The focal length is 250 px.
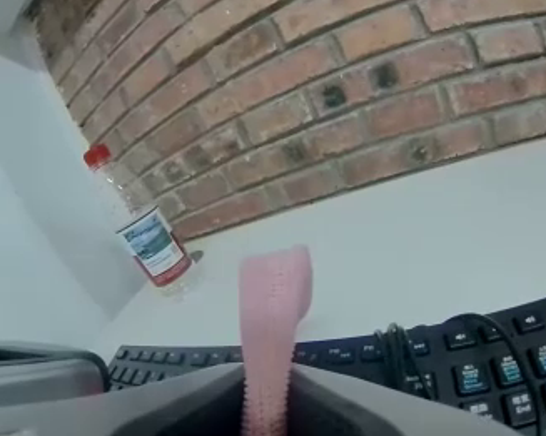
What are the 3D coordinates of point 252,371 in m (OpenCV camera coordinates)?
(-0.007, 0.054, 0.078)

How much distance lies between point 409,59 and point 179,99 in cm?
36.6

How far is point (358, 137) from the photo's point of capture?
36.7 centimetres

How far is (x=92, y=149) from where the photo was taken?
0.26 m

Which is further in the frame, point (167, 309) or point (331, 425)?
point (167, 309)

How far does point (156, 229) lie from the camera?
29.5 centimetres

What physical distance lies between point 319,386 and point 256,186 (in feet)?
1.31

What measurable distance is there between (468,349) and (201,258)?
411mm

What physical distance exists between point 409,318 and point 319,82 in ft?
1.07

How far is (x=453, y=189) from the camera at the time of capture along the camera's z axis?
27.8 cm

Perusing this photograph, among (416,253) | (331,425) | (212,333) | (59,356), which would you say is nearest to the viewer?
(331,425)

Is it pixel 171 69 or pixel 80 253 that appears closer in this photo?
pixel 171 69

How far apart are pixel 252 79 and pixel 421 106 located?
25.0cm

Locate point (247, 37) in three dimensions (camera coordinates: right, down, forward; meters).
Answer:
(-0.036, -0.272, 0.340)

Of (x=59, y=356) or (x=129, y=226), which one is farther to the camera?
(x=129, y=226)

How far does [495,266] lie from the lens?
0.518 ft

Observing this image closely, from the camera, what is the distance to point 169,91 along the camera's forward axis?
408 millimetres

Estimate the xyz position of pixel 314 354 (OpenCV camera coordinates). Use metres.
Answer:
(0.025, 0.081, 0.136)

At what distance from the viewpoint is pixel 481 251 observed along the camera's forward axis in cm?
17.8

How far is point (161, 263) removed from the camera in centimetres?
29.9

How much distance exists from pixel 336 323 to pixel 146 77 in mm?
493

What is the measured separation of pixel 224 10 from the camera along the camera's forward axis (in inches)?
12.91

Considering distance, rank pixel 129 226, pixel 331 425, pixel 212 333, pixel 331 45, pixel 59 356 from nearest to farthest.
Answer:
pixel 331 425 → pixel 59 356 → pixel 212 333 → pixel 129 226 → pixel 331 45
